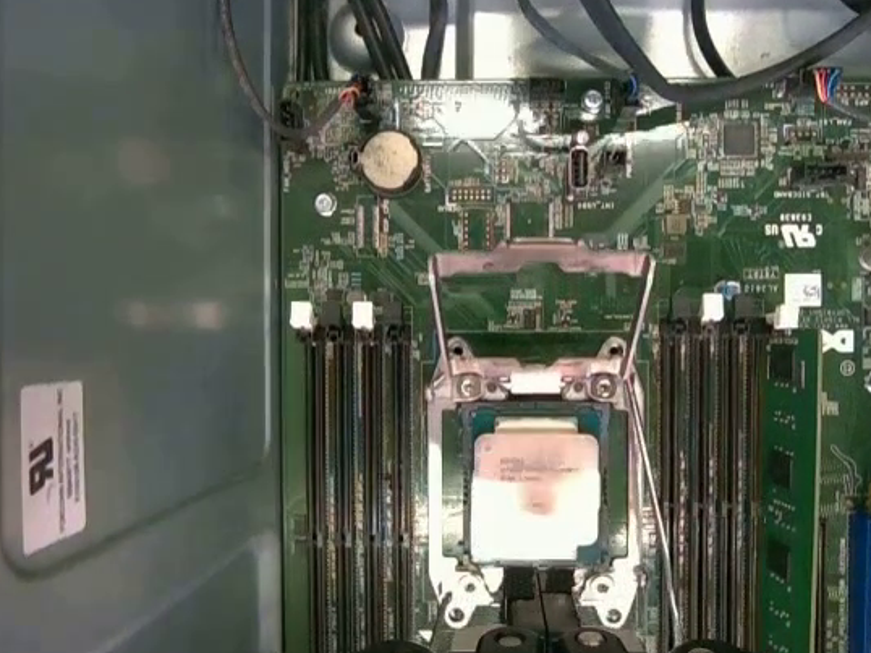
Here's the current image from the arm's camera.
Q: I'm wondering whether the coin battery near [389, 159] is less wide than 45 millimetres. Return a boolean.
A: true
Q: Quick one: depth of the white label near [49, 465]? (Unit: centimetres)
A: About 12 centimetres from the camera.
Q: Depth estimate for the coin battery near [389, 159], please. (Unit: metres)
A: It's roughly 0.22 metres from the lens.
